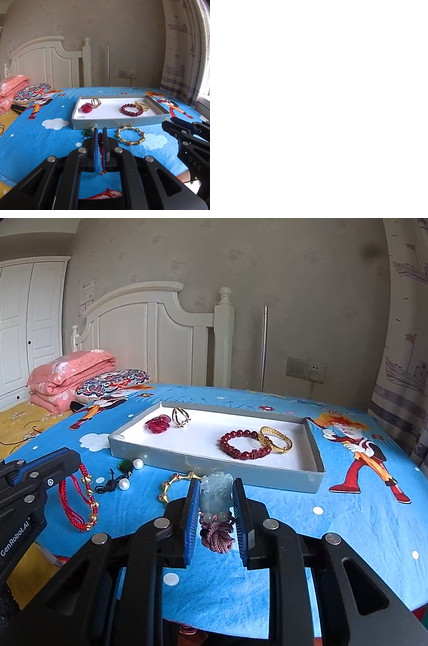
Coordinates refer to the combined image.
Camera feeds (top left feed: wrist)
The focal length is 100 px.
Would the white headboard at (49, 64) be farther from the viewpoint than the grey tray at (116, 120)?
yep
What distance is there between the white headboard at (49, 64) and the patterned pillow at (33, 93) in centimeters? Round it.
45cm
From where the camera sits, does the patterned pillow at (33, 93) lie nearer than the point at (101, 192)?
nope
